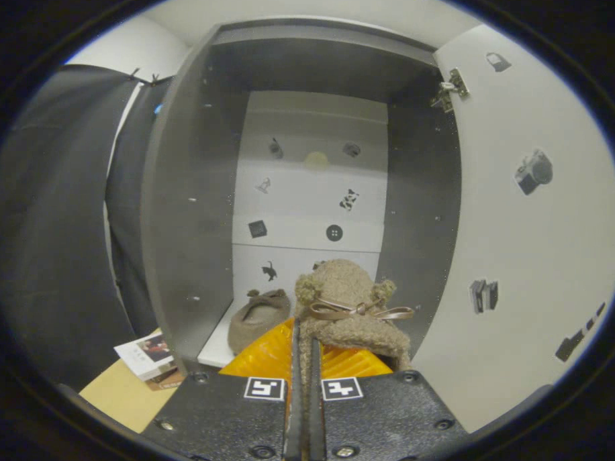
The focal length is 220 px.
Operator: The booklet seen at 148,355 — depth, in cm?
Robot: ~39.8 centimeters
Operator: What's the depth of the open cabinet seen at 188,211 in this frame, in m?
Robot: ~0.262 meters
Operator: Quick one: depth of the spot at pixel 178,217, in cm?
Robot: ~23.5 centimeters
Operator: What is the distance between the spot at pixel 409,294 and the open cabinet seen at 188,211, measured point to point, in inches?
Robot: ~14.8 inches
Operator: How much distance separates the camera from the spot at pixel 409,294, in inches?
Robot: ~13.2 inches
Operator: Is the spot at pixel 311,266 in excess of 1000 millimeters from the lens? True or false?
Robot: false
